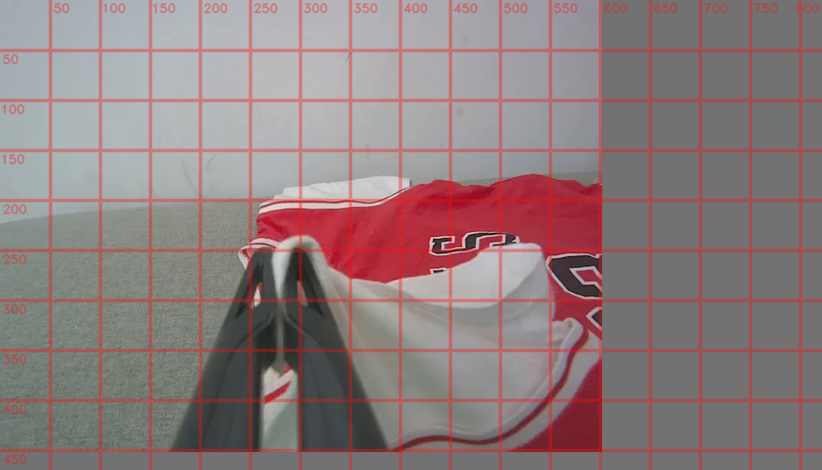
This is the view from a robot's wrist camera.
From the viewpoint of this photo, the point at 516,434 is 6 in away.
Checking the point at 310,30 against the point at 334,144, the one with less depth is the point at 310,30.
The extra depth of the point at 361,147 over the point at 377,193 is 6 in.
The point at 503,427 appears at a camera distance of 6 in.
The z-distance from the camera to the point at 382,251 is 12 in.
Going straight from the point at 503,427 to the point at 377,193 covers 10 in.
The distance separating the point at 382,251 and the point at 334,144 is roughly 11 in.
